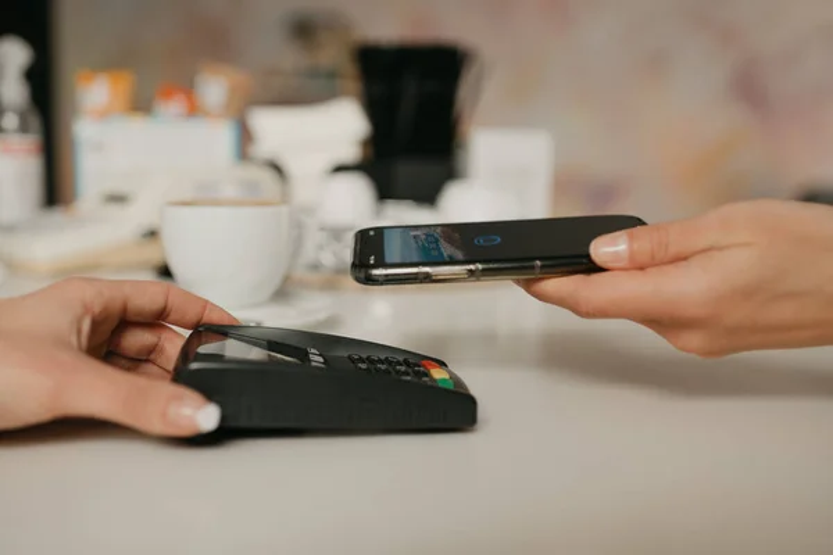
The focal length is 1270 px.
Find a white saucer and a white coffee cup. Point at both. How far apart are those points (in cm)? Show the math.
White saucer: pixel (289, 310), depth ≈ 81.5 cm
White coffee cup: pixel (229, 249), depth ≈ 82.8 cm
Difference across the image ≈ 5.6 cm
Depth difference = 82.8 - 81.5 = 1.3 cm
Straight-line distance = sqrt(difference across the image^2 + depth difference^2) = sqrt(5.6^2 + 1.3^2) = 5.7 cm
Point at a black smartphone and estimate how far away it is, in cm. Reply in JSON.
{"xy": [479, 249], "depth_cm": 66.2}
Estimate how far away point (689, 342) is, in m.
0.66
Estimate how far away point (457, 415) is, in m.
0.62
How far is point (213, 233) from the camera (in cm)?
82.5
